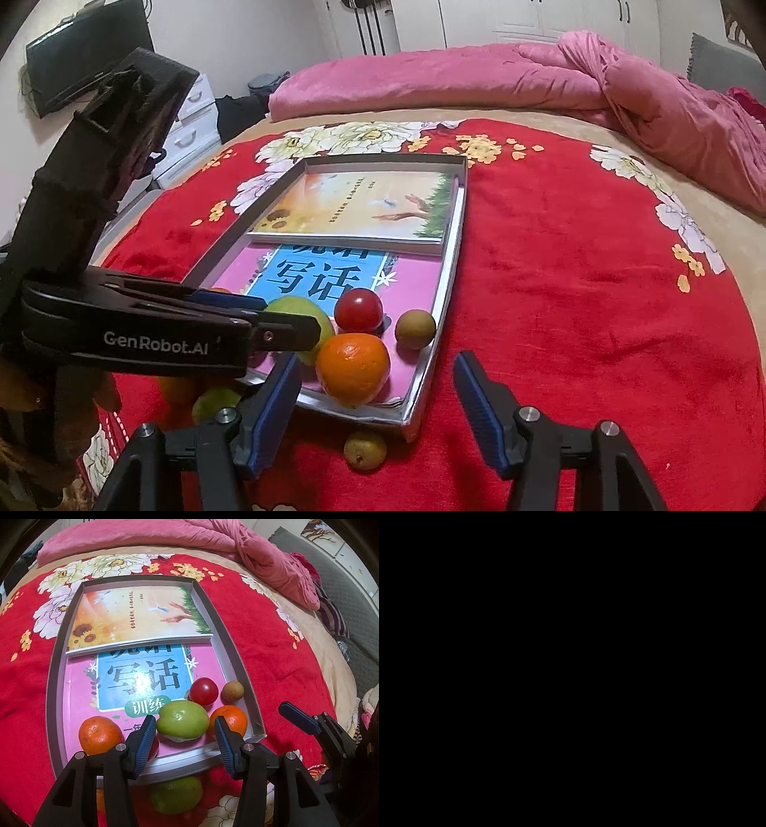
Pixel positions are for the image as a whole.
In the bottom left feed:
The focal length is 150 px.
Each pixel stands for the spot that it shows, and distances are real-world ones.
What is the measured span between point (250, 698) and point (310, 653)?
0.306 meters

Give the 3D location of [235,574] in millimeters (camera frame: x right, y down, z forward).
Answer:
(152, -331, 343)

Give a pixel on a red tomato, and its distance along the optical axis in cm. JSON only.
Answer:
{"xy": [204, 690], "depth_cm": 14.9}

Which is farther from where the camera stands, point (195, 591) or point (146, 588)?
point (195, 591)

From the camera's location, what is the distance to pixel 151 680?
0.163 metres

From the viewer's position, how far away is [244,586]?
316mm

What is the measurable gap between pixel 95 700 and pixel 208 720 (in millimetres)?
120

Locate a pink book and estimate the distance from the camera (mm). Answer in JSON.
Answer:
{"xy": [142, 680], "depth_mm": 161}

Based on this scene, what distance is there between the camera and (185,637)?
0.186 metres

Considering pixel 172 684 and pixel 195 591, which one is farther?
pixel 195 591

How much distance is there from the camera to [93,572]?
8.42 inches

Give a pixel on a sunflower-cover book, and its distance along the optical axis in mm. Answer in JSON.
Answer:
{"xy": [132, 613], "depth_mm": 187}

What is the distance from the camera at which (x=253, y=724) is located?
15.7cm

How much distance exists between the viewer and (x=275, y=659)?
0.238 metres

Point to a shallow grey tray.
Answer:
[55,670]

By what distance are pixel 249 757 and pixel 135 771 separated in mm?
62

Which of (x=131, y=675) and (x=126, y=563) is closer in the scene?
(x=131, y=675)

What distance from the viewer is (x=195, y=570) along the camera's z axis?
11.39 inches

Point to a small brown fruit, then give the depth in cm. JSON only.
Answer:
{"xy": [232, 691], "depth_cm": 16.3}

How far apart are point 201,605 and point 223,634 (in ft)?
0.260

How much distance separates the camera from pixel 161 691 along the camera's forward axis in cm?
16.2

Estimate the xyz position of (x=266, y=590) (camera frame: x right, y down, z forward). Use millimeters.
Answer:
(270, -306, 370)
